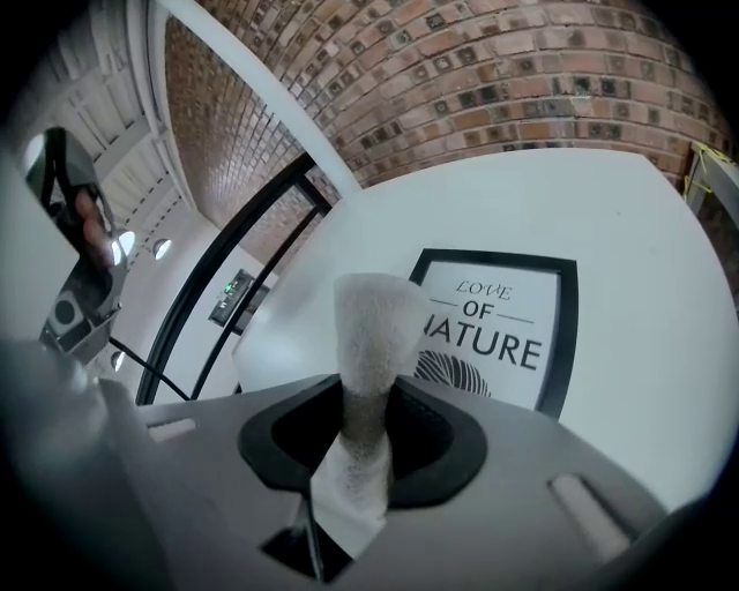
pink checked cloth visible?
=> no
